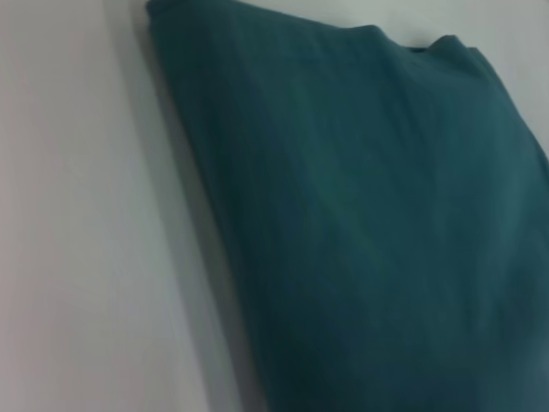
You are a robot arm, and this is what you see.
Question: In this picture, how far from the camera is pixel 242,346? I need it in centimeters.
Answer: 21.1 centimeters

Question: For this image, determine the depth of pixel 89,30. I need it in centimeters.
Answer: 19.0 centimeters

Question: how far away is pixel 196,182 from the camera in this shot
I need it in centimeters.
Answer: 21.0 centimeters

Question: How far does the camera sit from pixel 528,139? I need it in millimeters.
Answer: 339 millimeters

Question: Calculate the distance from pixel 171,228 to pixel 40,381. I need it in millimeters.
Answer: 63 millimeters

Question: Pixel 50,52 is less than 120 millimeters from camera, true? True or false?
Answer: False

